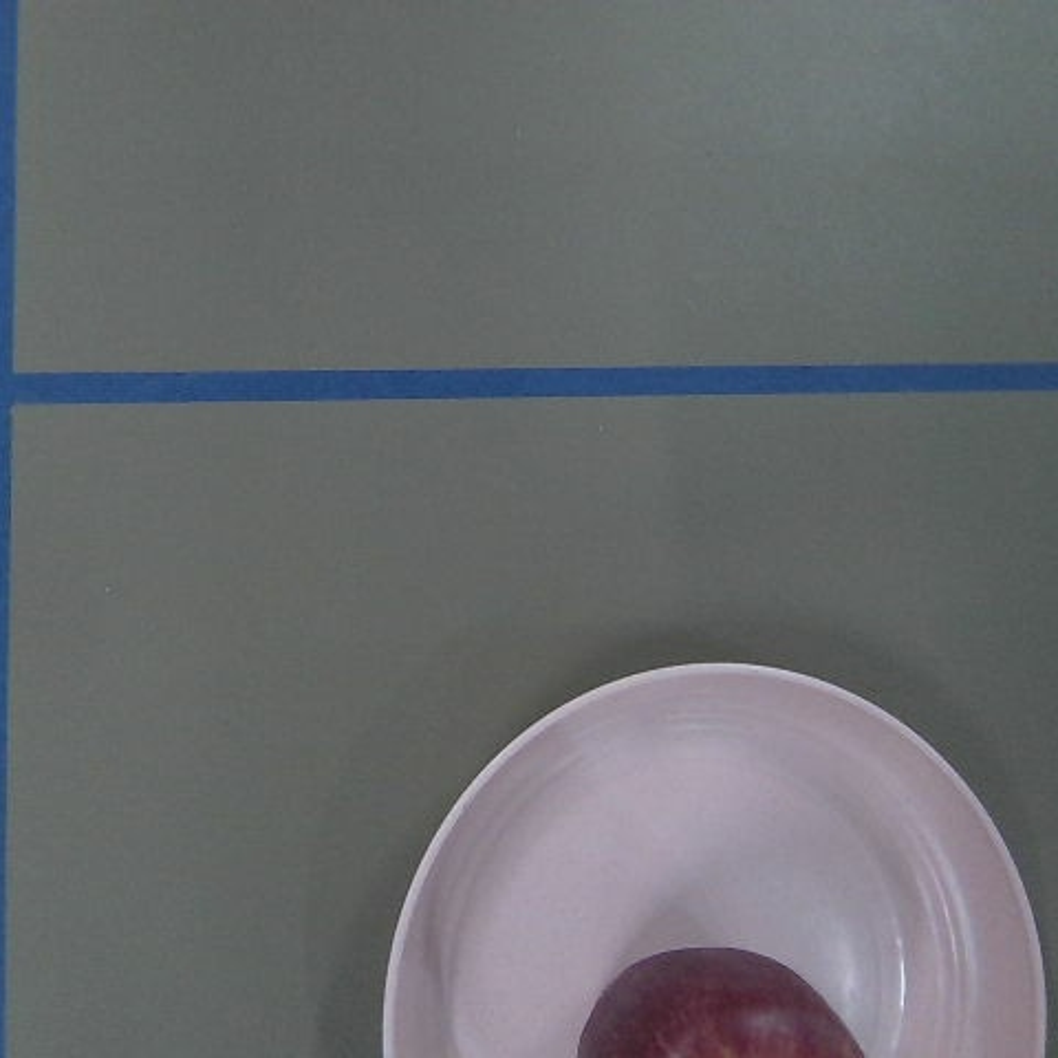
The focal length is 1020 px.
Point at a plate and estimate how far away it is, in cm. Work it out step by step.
Location: (743, 805)
Edge pixels: (422, 860), (1010, 860)
Apparent size = 1010 − 422 = 588 px
True size ≈ 18.0 cm
Depth = focal length × true size ÷ apparent size = 1020 × 18.0 ÷ 588 = 31.2 cm
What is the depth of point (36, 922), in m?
0.307
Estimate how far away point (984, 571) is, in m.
0.350
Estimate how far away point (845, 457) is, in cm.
35.0
